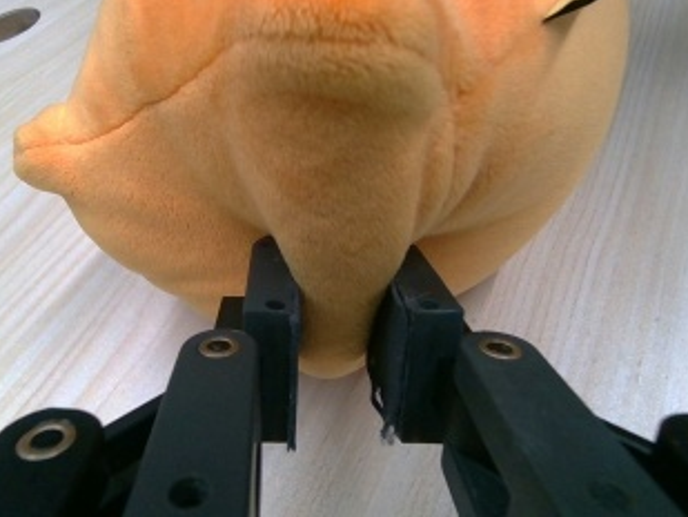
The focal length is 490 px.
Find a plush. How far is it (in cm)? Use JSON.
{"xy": [357, 119], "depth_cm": 8.0}
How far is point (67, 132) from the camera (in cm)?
9.9
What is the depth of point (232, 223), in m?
0.10
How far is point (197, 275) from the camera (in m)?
0.11
